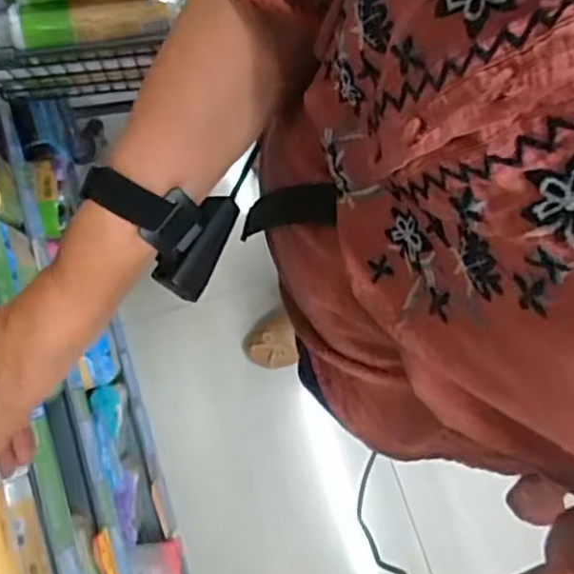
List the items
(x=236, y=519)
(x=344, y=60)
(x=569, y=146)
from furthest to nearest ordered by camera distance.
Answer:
1. (x=236, y=519)
2. (x=344, y=60)
3. (x=569, y=146)

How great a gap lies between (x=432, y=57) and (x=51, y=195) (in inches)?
34.97

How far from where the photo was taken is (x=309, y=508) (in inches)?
63.63

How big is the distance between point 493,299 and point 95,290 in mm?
206

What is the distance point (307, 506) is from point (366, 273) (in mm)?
1385

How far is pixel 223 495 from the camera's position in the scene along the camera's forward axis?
155.2cm

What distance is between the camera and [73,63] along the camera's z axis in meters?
0.723

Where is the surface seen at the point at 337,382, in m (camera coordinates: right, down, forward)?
(0.030, 0.062, 0.466)

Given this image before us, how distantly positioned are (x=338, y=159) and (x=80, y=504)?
708mm

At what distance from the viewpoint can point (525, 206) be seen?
0.723 feet

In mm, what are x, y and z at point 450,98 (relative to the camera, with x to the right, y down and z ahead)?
(56, -68, 223)

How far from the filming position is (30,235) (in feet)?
2.956

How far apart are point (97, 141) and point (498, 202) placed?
1.206 m

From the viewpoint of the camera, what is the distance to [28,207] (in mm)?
897

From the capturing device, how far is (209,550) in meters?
1.496

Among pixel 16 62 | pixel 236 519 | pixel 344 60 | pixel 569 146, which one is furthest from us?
pixel 236 519

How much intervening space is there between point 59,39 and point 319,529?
1.301 meters

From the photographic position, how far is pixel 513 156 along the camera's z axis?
0.700ft

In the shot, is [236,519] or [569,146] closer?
[569,146]

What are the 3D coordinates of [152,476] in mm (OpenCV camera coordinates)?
(-246, 322, 1140)

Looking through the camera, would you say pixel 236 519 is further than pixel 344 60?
Yes

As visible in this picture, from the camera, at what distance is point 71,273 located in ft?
1.110
